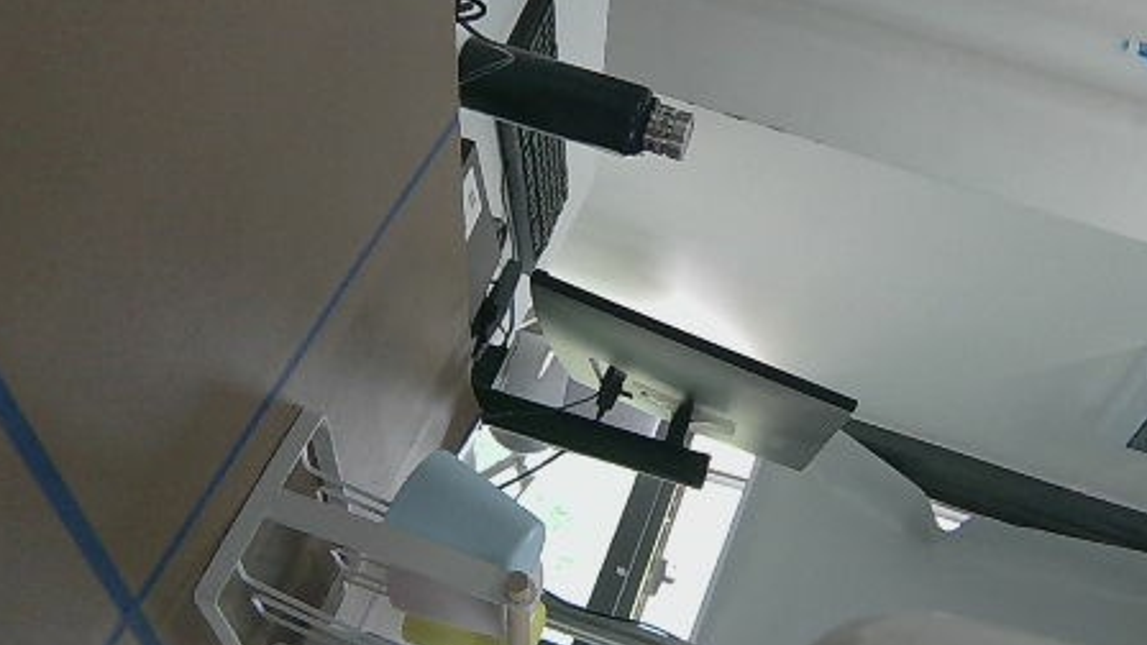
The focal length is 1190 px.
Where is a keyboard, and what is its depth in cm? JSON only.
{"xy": [536, 159], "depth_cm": 141.8}
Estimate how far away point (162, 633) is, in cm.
64.0
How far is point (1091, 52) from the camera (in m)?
2.475
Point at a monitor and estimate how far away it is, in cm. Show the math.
Pixel: (741, 403)
Endpoints: (539, 319), (828, 436)
Size in the image = √((828 - 539)² + (436 - 319)²) = 312 px
Physical size ≈ 31.1 cm
Distance = focal length · physical size / size in the image = 1190 · 31.1 / 312 = 118.6 cm
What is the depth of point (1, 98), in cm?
39.3
